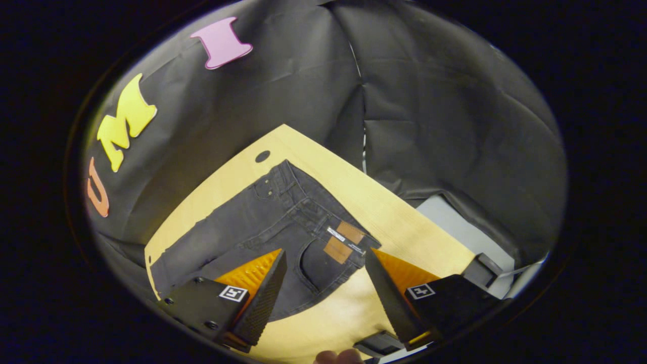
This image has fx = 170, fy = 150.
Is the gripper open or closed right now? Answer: The gripper is open, with a clear gap between its two jaws.
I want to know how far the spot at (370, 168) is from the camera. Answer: I'd say 39.9 inches.
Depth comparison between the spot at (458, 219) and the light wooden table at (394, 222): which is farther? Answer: The spot at (458, 219) is the more distant one.
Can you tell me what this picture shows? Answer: A fisheye view shows an orange and black gripper over a pair of dark jeans on a light wooden table, with black sheeting and colourful letters behind it.
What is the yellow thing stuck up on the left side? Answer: It is a yellow letter M.
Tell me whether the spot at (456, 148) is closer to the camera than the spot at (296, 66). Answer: No
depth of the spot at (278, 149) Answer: I'd estimate 18.4 inches.
